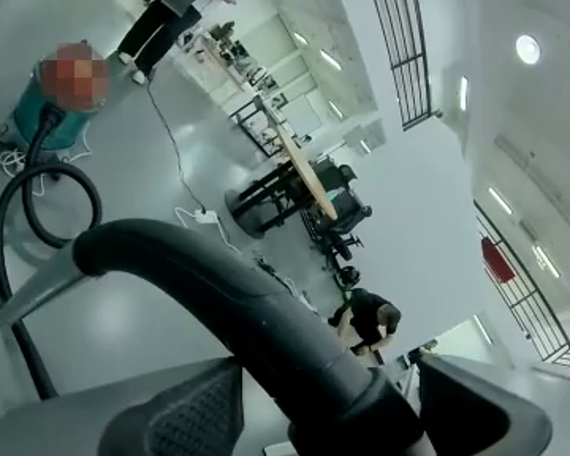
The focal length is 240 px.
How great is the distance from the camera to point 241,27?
6.741m

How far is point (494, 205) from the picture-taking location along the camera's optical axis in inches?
264.96

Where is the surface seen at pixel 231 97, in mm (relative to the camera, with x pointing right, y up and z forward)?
(-973, 2253, 3947)

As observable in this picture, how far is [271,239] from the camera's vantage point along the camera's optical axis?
2.678 meters

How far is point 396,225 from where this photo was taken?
13.669 feet

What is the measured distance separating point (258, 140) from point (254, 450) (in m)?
4.685

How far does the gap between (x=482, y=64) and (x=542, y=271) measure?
22.981 feet

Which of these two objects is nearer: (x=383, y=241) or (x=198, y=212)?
(x=198, y=212)

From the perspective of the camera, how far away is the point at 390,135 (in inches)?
196.83

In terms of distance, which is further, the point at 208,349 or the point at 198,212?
the point at 198,212

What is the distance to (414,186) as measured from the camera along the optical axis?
4277mm

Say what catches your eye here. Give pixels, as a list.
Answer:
- smooth curved handle tube (244, 303)

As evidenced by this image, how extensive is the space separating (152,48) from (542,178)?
8.300 m

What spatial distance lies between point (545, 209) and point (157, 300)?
8.687 metres

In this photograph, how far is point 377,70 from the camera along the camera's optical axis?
12.172 ft

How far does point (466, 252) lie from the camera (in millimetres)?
3431

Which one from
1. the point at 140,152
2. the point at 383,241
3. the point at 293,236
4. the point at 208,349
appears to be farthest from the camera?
the point at 383,241

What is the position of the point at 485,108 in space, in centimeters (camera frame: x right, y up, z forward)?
(533.9, 347.4, 480.2)
